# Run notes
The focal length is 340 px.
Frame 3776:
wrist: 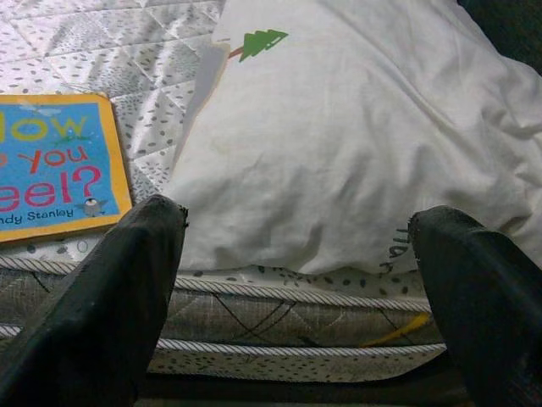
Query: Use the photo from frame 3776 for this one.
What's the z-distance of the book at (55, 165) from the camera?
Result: 13.1 inches
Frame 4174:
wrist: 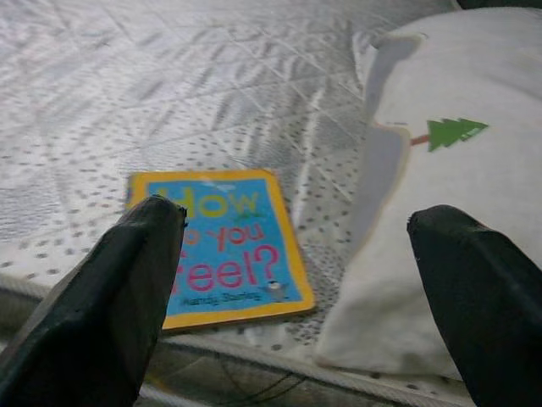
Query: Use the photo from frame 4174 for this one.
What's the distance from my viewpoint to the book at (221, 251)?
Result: 13.4 inches
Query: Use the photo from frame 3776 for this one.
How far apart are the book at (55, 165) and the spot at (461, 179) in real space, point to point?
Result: 14.0 inches
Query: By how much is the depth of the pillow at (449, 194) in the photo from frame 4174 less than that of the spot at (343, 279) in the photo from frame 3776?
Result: 2.5 inches
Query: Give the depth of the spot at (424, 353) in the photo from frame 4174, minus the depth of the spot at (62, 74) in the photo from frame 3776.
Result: -6.7 inches
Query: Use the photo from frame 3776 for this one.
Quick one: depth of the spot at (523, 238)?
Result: 9.9 inches
